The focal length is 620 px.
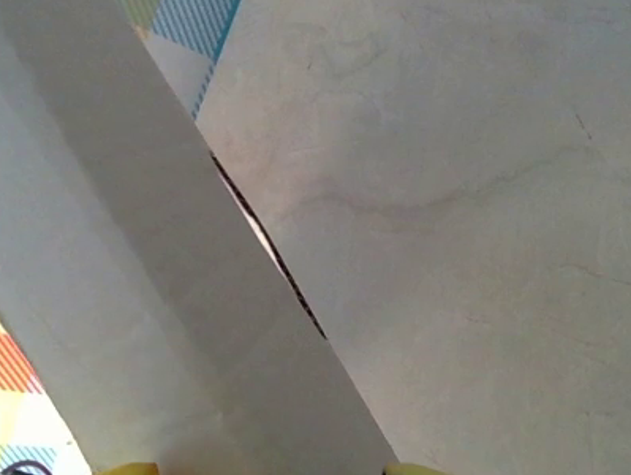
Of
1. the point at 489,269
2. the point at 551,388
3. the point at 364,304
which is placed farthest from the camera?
the point at 364,304

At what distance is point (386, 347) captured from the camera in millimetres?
395

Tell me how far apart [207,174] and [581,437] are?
24.8cm

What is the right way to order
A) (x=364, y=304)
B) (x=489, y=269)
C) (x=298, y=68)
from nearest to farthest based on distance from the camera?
(x=489, y=269)
(x=364, y=304)
(x=298, y=68)

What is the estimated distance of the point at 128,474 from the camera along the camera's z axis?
0.082 m

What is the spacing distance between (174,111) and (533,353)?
10.22 inches

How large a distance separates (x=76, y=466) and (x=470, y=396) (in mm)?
691

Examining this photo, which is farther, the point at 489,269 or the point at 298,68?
the point at 298,68

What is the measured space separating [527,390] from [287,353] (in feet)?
0.808

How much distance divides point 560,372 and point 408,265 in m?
0.123

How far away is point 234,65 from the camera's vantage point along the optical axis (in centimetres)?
70.2

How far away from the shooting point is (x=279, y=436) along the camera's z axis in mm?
87

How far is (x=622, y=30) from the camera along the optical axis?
0.321m

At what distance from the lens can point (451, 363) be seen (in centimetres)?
35.1

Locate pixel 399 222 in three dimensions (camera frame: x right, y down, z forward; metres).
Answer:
(0.054, -0.009, 0.415)

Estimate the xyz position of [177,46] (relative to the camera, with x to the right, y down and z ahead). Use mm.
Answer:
(-173, -239, 776)

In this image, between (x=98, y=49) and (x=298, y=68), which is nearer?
(x=98, y=49)

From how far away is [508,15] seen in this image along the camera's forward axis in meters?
0.384

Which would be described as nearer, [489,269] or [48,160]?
[48,160]

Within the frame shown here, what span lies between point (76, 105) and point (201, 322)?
35mm

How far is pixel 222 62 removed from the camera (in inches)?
28.95

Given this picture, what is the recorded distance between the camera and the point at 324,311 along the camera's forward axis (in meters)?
0.455

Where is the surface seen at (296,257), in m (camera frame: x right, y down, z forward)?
(-0.016, 0.016, 0.504)
